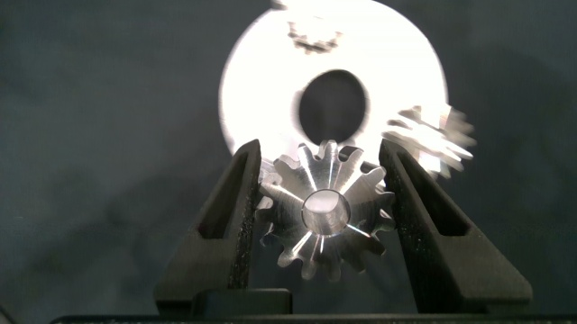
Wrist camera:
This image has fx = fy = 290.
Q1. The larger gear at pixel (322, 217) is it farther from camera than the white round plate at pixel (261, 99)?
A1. no

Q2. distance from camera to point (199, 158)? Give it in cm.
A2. It's about 19.7cm away.

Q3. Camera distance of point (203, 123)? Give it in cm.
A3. It's 19.3cm away.

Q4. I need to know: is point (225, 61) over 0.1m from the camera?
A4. yes

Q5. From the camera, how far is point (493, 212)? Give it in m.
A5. Somewhere near 0.202m.

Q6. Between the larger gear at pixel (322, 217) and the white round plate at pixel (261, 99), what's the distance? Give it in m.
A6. Somewhere around 0.109m.

